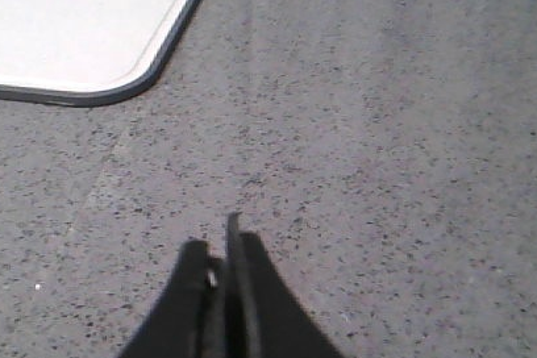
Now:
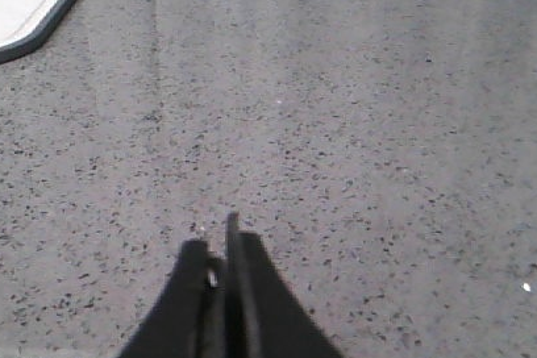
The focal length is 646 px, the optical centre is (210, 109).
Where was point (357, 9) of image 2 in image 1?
[463, 56]
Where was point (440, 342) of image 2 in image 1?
out of view
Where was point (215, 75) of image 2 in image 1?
[316, 133]
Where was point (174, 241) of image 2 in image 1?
hidden
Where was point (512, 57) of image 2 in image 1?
out of view
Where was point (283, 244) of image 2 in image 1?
[374, 347]
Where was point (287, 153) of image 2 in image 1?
[383, 238]
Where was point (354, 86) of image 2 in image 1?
[454, 159]
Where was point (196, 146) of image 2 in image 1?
[297, 220]
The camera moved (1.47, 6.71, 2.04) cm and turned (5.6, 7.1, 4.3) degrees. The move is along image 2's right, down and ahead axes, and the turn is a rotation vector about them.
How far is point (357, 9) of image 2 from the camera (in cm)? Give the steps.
Same point in image 1: (463, 56)
Lens distortion: small
Corrected for the turn = (463, 56) rotated by (-5.6, -7.1, -4.3) degrees = (372, 105)
Parallax in y = 105 - 9 = 96 px
Pixels from centre = 105 - 109 = -4 px
Depth = (focal length · move down - pixels from centre · move ahead) / parallax = (646 · 6.71 - (-4) · 2.04) / 96 = (4334.66 - (-8.16)) / 96 = 4342.82 / 96 = 45.2 cm
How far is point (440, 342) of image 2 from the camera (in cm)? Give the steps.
Same point in image 1: out of view, so can't triangulate
Depth ≈ 19.6 cm
